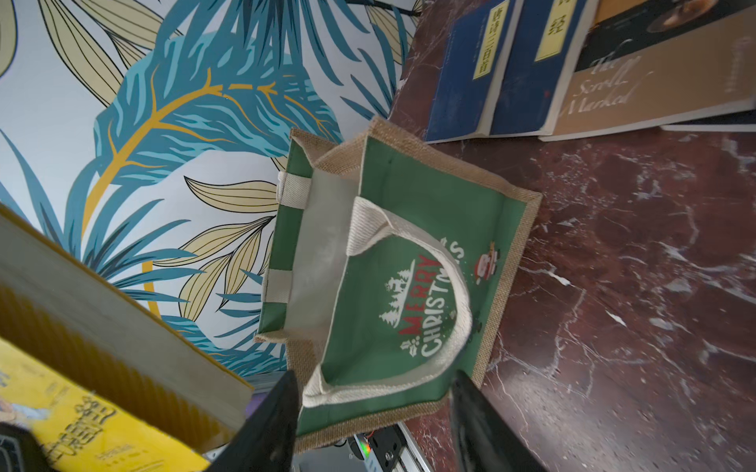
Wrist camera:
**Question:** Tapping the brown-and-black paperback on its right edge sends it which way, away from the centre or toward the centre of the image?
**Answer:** toward the centre

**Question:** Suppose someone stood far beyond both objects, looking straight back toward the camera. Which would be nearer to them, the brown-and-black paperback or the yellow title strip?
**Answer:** the yellow title strip

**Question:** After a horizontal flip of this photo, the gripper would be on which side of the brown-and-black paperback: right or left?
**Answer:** right

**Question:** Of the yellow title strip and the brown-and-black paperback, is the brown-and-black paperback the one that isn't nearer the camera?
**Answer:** no

